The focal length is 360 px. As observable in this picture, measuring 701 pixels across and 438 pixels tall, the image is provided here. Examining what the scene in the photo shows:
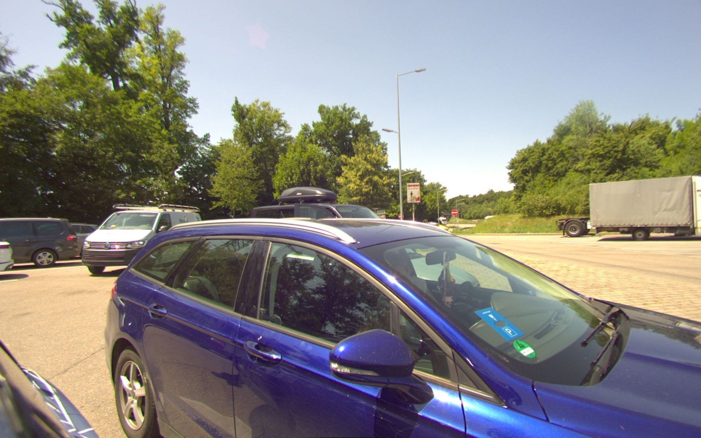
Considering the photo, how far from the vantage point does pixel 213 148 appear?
4815cm

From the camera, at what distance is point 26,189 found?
2137 cm

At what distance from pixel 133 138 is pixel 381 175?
66.4 ft

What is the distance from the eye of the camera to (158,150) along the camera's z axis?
27748mm

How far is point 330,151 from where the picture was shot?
72.9 m

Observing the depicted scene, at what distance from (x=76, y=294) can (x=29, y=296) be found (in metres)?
0.87

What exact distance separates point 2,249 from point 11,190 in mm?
15173

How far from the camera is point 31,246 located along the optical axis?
12.4 metres

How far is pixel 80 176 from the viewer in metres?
26.1

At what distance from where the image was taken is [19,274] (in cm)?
1124

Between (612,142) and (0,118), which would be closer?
(0,118)

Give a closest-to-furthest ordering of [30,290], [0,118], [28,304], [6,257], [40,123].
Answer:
[28,304], [30,290], [6,257], [0,118], [40,123]

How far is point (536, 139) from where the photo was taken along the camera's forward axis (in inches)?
1887

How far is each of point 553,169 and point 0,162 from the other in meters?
51.0

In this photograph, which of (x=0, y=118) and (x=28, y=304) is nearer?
(x=28, y=304)

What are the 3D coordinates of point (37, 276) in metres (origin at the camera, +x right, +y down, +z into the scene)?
(-9.02, 1.67, 10.68)

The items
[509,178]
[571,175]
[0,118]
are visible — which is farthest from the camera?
[509,178]

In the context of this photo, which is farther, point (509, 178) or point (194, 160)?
point (509, 178)

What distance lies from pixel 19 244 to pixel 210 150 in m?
33.0

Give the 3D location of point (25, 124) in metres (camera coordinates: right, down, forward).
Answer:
(-18.95, -5.38, 21.56)

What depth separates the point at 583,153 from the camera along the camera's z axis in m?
38.9

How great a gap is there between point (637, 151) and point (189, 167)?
145ft

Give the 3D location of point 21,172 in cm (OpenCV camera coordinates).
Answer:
(-1877, -253, 2113)
